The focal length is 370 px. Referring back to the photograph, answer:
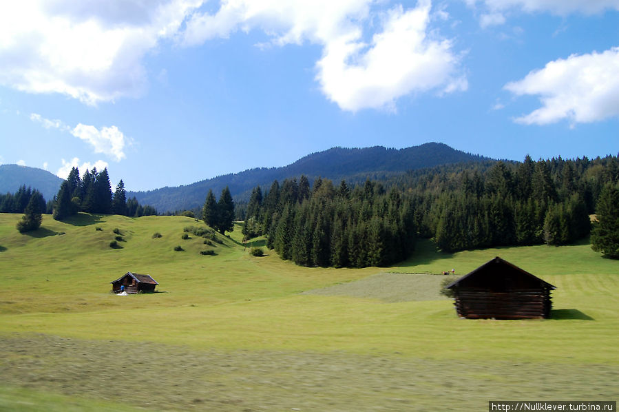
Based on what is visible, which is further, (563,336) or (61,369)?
(563,336)

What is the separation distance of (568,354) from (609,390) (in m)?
7.46

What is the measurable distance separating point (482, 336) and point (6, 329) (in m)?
30.7

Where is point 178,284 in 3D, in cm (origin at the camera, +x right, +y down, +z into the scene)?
(-2643, 1579, 7481)

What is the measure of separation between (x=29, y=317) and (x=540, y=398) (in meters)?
38.7

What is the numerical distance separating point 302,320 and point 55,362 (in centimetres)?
2171

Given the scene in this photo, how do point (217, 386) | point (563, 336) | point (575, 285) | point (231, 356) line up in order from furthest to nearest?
1. point (575, 285)
2. point (563, 336)
3. point (231, 356)
4. point (217, 386)

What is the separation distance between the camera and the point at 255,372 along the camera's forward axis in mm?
14383

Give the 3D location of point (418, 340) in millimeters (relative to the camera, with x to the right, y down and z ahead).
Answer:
(6814, 8335, 23047)

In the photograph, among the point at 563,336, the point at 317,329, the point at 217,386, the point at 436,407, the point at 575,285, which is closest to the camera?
the point at 436,407

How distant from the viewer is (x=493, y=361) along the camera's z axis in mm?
16828

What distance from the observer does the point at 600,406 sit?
984 centimetres

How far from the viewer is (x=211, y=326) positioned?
29.7 metres

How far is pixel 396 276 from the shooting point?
76.9 metres

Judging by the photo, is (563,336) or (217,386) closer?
(217,386)

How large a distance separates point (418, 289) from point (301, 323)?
108ft

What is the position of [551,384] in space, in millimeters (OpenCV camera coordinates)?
(8178, 6023, 12531)

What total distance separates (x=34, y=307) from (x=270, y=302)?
27000 mm

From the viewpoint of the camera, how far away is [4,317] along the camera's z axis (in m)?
32.2

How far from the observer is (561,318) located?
30109 millimetres

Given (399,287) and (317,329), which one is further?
(399,287)

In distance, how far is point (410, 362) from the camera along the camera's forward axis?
1670 cm

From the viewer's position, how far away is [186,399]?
33.7 feet
